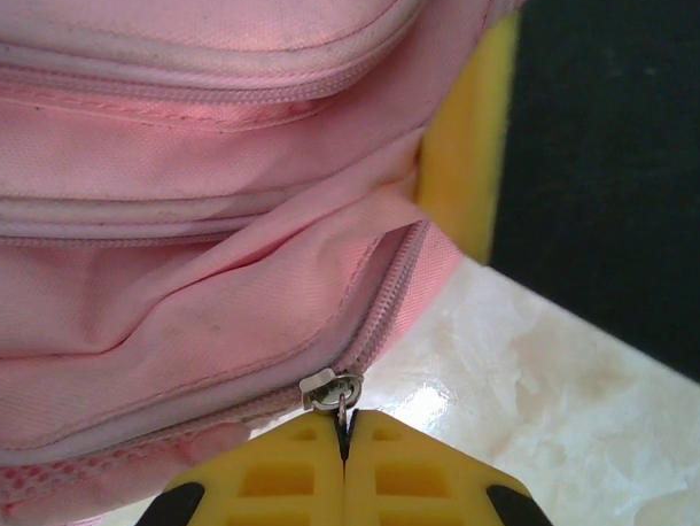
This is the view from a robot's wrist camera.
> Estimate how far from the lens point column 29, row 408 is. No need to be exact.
4 in
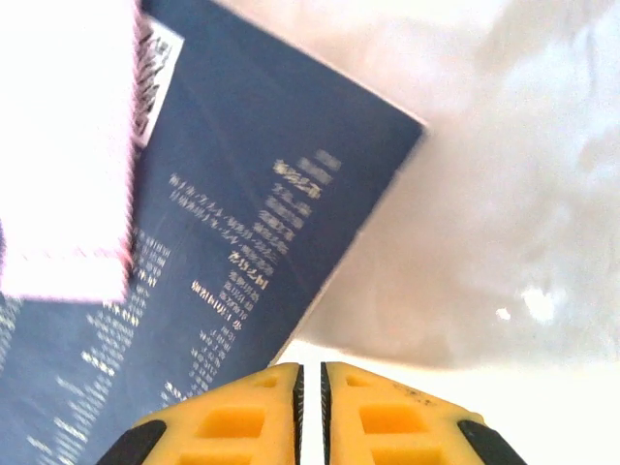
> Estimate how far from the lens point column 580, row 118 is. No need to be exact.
3 in
